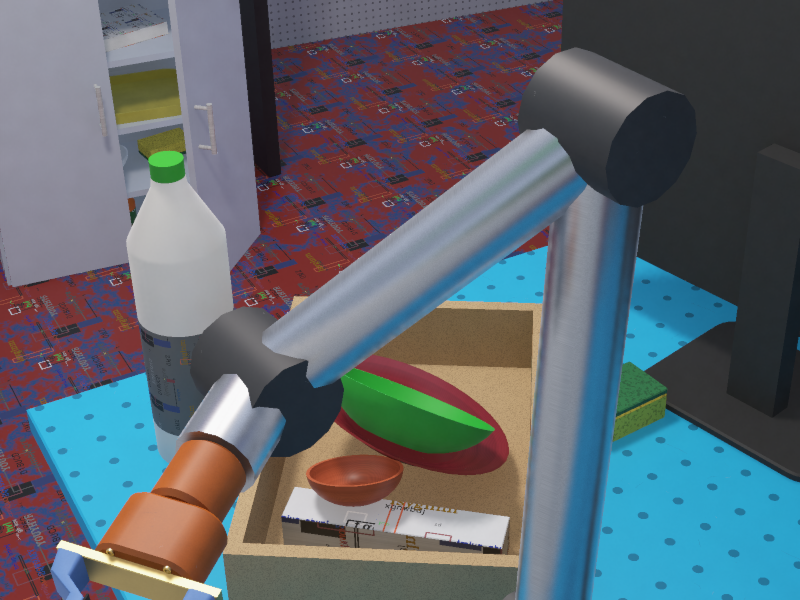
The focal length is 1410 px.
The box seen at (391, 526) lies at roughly 1.2m from the camera.
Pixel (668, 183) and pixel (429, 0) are 3.3m apart.
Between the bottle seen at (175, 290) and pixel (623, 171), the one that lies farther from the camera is the bottle seen at (175, 290).
